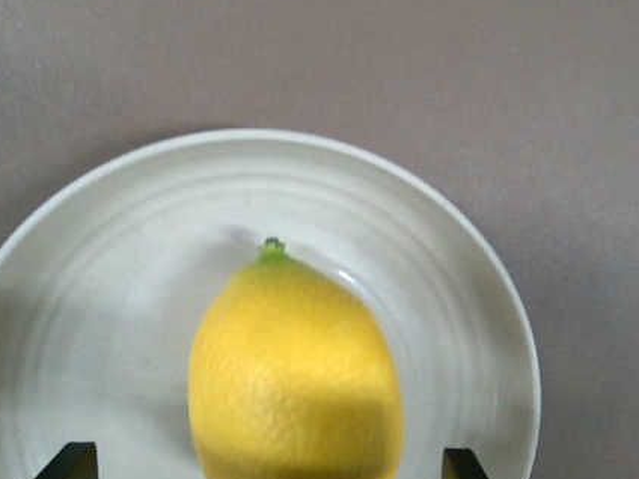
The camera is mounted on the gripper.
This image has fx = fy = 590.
**Question:** Give the depth of point (145, 39) relative to the camera.
**Answer:** 194 mm

**Question:** How far would I have to move to get from point (380, 252) to point (256, 189) in a straight line?
**Answer:** 47 mm

**Question:** How much further from the lens than point (256, 189) is point (529, 250)?
**Answer:** 30 mm

**Question:** Which lies at a shorter distance from the camera: point (407, 143) or point (124, 167)?
**Answer:** Point (124, 167)

**Question:** Please tell me the depth of point (380, 252) as seen from the camera.
**Answer:** 199 mm

**Question:** How far back from the lens is point (336, 35)?
**Answer:** 202 mm

**Question:** Distance between point (529, 250) and point (336, 35) please
**Answer:** 106 mm

